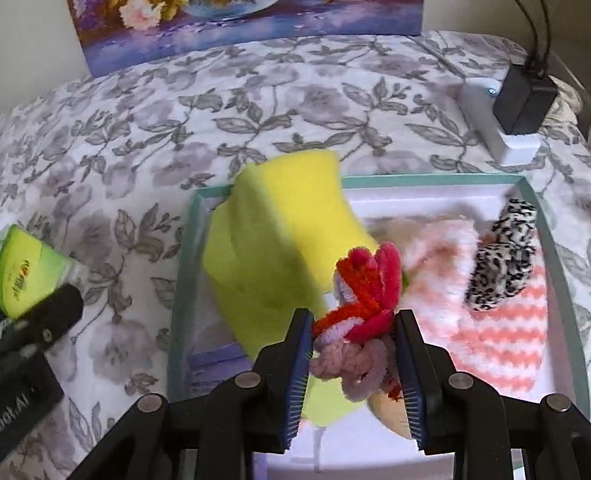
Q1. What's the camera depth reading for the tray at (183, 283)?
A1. Approx. 24.2cm.

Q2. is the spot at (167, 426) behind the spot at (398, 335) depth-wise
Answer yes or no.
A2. No.

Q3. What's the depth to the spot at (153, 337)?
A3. Approx. 24.9cm.

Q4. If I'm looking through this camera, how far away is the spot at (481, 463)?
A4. Approx. 4.5cm.

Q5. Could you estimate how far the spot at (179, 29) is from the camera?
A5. Approx. 42.8cm.

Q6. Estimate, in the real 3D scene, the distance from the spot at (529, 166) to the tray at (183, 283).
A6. Approx. 34.7cm.

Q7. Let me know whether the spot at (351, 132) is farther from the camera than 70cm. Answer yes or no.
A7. No.

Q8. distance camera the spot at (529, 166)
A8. Approx. 27.6cm.

